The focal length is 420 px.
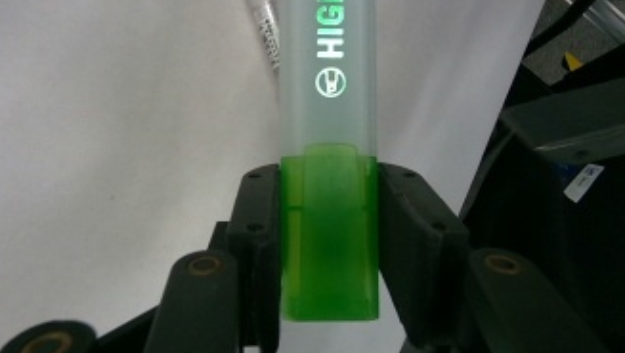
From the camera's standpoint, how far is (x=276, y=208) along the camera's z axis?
82 millimetres

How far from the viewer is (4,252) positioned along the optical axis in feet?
0.472

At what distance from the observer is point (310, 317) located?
8.9 cm

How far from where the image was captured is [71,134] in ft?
0.502

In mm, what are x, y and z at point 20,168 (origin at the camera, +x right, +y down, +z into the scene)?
(-107, -3, 147)

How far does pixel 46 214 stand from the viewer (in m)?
0.149

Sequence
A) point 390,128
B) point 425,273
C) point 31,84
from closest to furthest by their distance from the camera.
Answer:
point 425,273, point 31,84, point 390,128

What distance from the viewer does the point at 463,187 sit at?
8.28 inches

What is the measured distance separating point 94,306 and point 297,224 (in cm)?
10.9

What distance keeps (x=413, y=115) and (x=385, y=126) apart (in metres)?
0.017

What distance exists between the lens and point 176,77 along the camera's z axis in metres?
0.167

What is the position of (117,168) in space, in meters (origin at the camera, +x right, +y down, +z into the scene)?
(-0.076, -0.003, 0.158)

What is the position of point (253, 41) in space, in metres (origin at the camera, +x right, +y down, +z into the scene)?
(-0.026, -0.059, 0.178)

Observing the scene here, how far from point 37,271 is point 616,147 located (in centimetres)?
19.2

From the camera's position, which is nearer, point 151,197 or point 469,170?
point 151,197

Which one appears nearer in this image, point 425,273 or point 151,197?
point 425,273

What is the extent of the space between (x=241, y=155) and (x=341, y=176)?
0.096m

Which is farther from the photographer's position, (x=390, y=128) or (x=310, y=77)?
(x=390, y=128)

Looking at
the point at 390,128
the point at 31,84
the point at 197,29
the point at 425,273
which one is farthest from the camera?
the point at 390,128

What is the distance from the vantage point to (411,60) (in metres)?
0.205

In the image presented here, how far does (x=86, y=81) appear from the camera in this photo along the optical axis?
155mm
